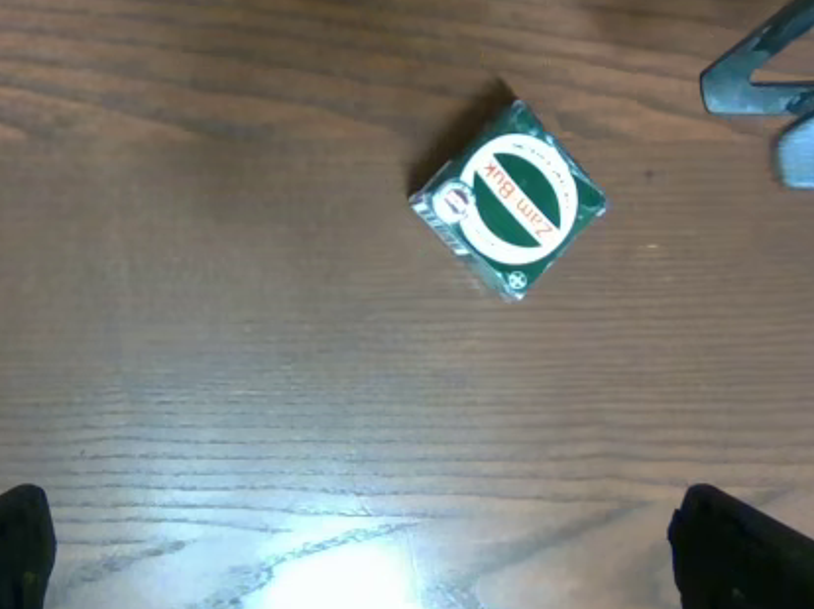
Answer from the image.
1. Camera distance of the green packet near x=508, y=201?
[A] 276 mm
[B] 458 mm
A
2. Looking at the green packet near x=508, y=201, how wide is it?
[A] 65 mm
[B] 30 mm
[C] 306 mm
[D] 141 mm
A
